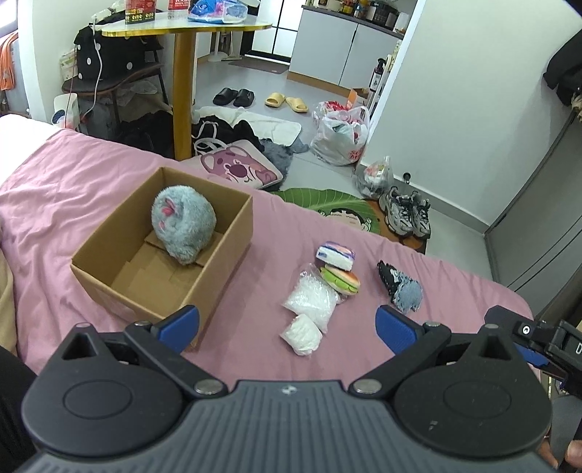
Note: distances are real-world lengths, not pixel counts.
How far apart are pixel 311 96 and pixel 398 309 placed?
2.101 m

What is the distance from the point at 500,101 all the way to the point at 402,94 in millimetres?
499

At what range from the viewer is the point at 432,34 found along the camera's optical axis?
0.753 m

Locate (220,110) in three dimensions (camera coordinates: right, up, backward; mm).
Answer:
(-431, 849, -1544)

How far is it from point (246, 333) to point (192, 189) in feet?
0.659

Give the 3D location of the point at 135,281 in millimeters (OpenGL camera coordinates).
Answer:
(-214, -53, -333)

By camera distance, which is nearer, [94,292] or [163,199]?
[94,292]

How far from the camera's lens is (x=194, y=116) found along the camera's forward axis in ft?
4.391

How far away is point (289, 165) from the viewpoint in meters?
1.330

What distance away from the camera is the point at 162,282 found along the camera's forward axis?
1.127ft

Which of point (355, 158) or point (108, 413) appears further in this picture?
point (355, 158)

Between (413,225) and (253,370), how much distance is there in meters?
1.096

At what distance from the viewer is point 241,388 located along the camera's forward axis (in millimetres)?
60

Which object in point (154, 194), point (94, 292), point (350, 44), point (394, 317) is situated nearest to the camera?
point (394, 317)

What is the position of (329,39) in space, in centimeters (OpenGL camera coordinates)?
(34.8, 173.5, -180.9)

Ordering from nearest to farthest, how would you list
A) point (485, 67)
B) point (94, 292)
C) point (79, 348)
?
point (79, 348) < point (94, 292) < point (485, 67)

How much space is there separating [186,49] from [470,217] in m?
1.615

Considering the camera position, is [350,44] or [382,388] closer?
[382,388]

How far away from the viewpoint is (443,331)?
0.085m

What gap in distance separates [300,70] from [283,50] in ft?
2.007

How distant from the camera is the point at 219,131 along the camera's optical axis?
1.180 metres

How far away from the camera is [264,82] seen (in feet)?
6.716

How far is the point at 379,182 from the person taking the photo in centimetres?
120.1
